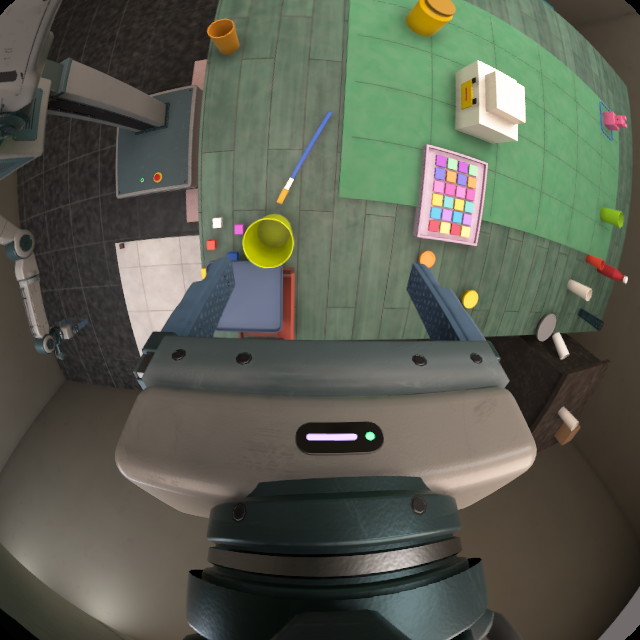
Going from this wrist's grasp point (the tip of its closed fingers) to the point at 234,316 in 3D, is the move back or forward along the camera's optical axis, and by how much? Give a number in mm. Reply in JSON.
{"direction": "forward", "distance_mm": 548}

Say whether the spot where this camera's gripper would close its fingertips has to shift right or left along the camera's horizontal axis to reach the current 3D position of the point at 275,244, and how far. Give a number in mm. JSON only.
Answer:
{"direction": "left", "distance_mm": 122}

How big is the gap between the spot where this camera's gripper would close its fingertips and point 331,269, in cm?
60.2

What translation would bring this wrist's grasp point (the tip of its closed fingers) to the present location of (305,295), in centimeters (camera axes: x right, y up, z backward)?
(-4.4, 4.3, -61.8)

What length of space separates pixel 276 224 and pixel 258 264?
0.190 m

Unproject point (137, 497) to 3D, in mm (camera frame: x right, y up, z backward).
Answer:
(-1020, -992, -1007)

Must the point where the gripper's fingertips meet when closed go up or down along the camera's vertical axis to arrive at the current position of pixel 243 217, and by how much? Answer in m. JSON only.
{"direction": "up", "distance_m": 0.245}

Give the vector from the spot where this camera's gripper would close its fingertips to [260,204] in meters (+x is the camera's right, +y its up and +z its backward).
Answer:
(-0.159, 0.276, -0.486)

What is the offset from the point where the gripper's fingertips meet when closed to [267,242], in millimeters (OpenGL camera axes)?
(-143, 180, -527)

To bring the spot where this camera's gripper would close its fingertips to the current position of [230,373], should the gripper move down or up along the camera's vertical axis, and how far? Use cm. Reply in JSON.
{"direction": "down", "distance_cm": 4.3}

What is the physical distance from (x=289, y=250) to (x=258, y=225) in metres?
0.171

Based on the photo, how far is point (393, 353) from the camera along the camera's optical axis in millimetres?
76

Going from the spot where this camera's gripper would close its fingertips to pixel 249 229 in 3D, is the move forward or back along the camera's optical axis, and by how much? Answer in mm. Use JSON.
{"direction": "forward", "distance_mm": 361}

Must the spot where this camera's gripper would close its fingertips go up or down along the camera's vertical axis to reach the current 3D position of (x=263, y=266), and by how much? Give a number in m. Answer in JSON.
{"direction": "up", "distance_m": 0.082}

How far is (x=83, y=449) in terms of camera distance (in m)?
1.151

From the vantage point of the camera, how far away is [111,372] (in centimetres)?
168.1

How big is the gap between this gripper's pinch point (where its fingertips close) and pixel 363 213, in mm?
598

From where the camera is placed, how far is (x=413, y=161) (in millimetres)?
616

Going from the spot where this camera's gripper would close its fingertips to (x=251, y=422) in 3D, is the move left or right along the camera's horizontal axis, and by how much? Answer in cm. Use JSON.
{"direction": "left", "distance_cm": 1.7}

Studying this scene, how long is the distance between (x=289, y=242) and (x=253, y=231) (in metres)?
0.093
